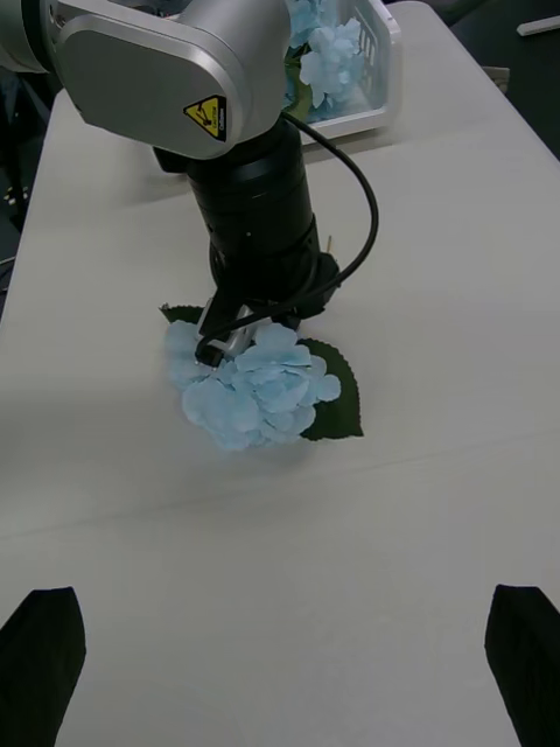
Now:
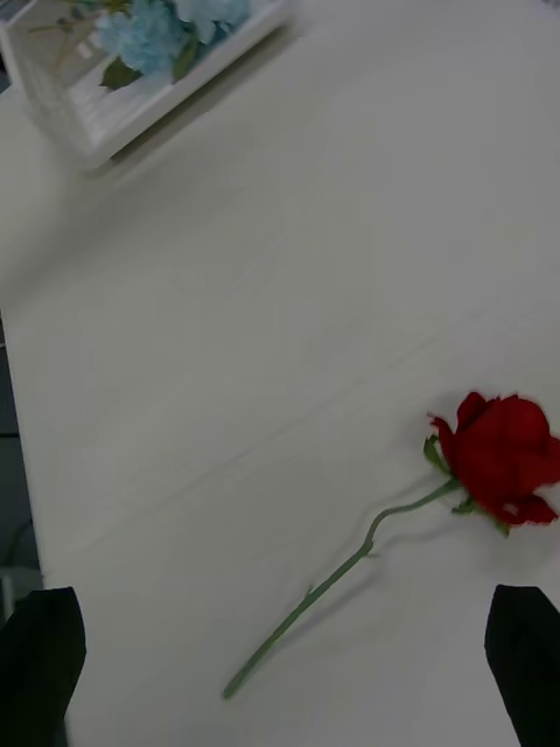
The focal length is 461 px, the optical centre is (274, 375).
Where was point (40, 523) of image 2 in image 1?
out of view
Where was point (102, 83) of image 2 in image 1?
hidden
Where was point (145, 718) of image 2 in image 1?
out of view
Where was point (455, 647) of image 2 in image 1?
out of view
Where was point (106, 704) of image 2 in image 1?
out of view
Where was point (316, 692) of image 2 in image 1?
out of view
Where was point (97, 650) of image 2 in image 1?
out of view
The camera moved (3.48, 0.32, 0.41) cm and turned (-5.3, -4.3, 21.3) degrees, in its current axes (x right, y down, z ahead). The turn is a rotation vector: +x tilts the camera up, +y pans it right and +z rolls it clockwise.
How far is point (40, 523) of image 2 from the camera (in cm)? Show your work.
Same point in image 1: out of view, so can't triangulate
Estimated depth ~ 47.9 cm
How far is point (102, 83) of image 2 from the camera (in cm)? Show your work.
Same point in image 1: hidden, so can't triangulate
Estimated depth ~ 70.1 cm
